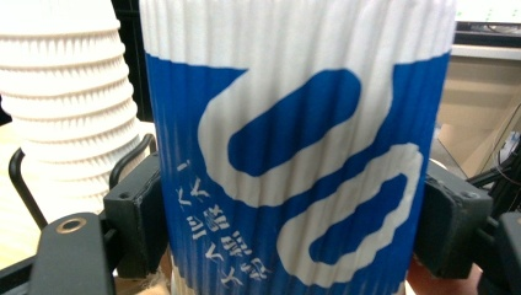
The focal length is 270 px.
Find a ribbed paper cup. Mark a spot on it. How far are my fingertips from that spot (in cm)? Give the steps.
Where the fingertips would meet: at (280, 162), depth ≈ 11.2 cm
Ribbed paper cup: at (295, 153), depth ≈ 4.7 cm
Forward = object depth - fingertip depth = 4.7 - 11.2 = -6.5 cm
Right of the fingertips ≈ -0.3 cm
Down from the fingertips ≈ -0.6 cm
Distance = √(forward² + right² + down²) = √((-6.5)² + (-0.3)² + (-0.6)²) = 6.5 cm
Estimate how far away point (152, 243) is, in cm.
7.2
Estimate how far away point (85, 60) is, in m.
0.156
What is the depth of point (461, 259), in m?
0.067
